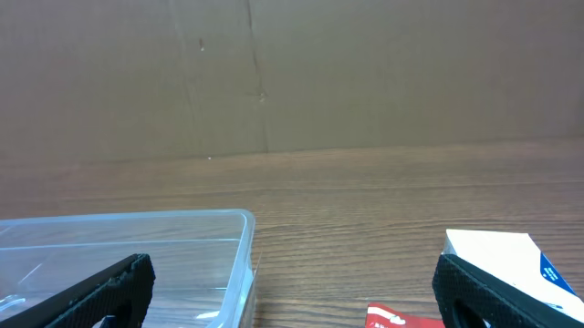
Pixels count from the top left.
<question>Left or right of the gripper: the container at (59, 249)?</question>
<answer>left</answer>
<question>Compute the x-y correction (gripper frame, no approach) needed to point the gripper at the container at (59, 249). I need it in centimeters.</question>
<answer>left by 23.8 / down by 13.5</answer>
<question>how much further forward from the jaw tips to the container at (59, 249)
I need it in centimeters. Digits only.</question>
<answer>16.4</answer>
